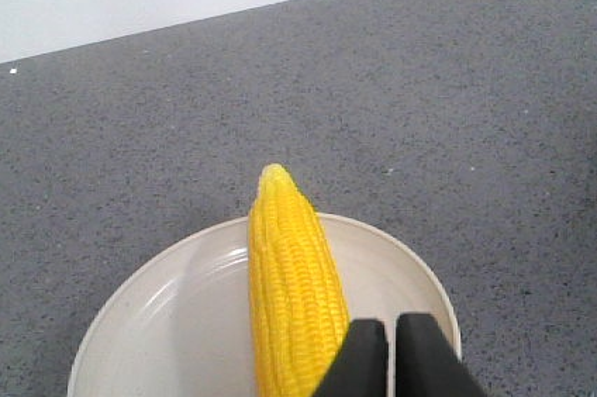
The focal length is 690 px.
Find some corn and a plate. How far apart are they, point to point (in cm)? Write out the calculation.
Corn: pixel (299, 309), depth ≈ 34.3 cm
Plate: pixel (161, 396), depth ≈ 36.1 cm
Gap across the image ≈ 8.7 cm
Depth gap = 36.1 - 34.3 = 1.8 cm
Straight-line distance = √(gap across the image² + depth gap²) = √(8.7² + 1.8²) = 8.9 cm
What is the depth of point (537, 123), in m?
0.53
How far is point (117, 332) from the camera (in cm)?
37.8
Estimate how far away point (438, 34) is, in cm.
62.1
